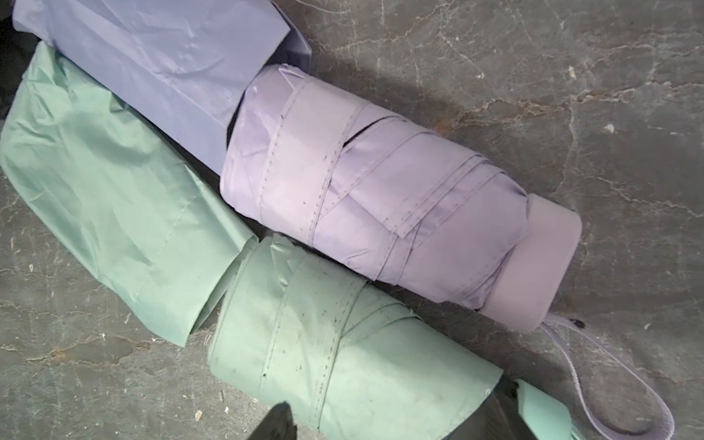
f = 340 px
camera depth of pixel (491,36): 0.167 metres
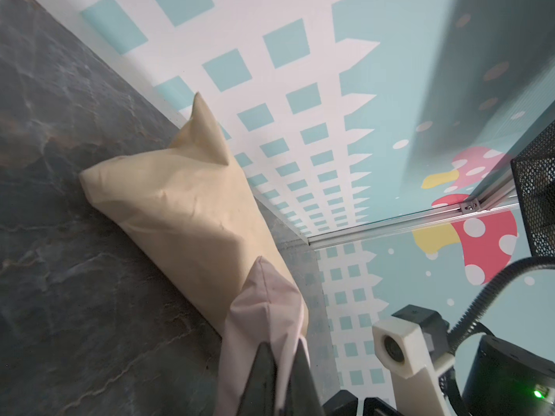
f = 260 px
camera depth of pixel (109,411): 0.096 metres
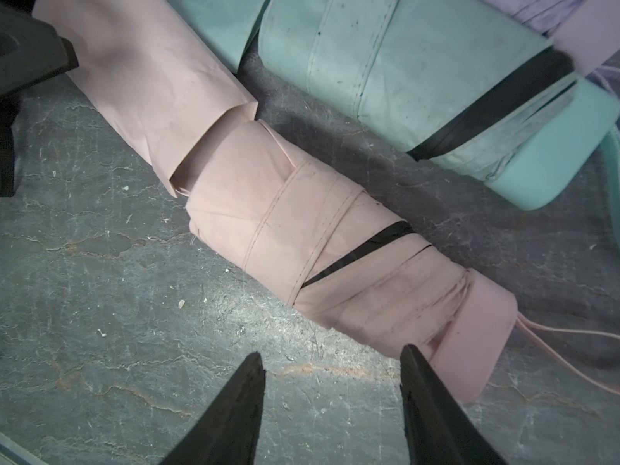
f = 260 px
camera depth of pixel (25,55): 0.133 metres
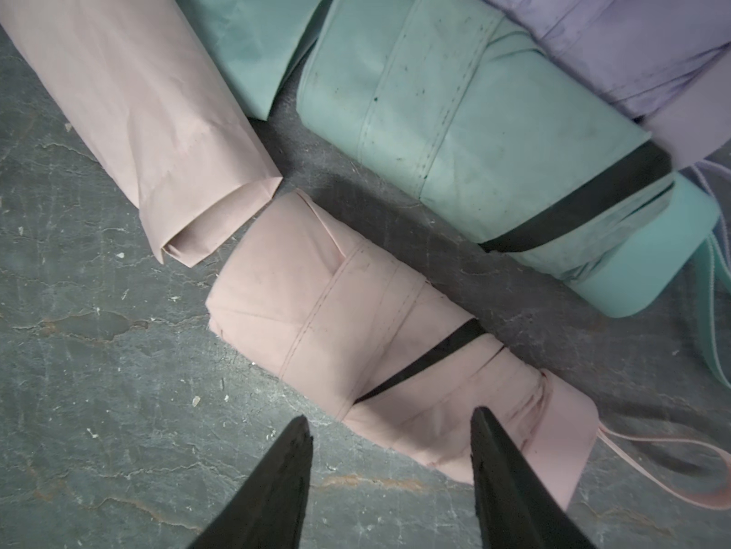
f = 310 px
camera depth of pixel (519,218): 0.114 metres
